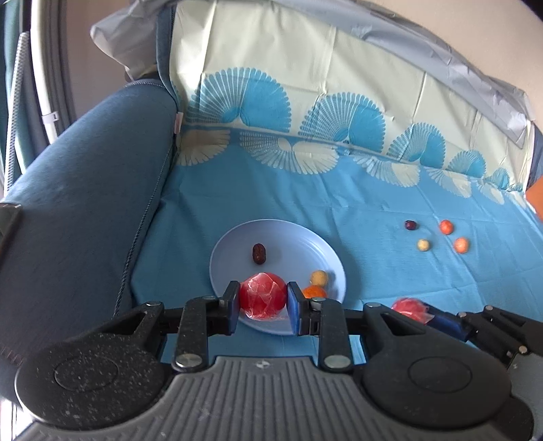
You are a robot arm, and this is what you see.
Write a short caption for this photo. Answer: A black gripper holds a shiny red object above a plate on a sofa.
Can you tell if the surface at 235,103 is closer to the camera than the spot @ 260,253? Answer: Nope.
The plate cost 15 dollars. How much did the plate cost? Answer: 15 dollars
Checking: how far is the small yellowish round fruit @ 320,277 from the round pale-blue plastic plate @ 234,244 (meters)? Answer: 0.14 m.
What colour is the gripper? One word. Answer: Black
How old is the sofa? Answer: Can't tell from the photo.
